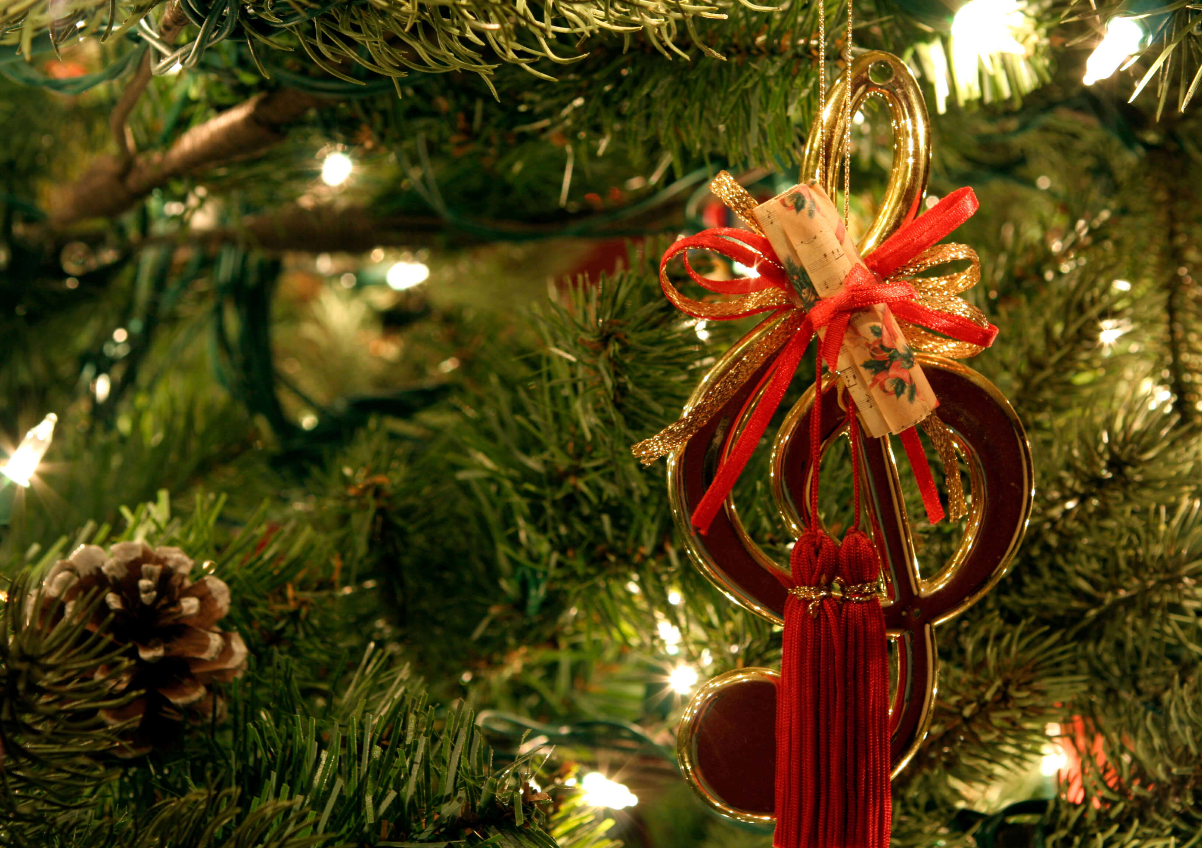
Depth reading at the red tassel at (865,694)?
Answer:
19.7 cm.
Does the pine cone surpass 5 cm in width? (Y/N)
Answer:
N.
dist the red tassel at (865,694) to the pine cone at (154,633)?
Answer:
Approximately 12.8 cm.
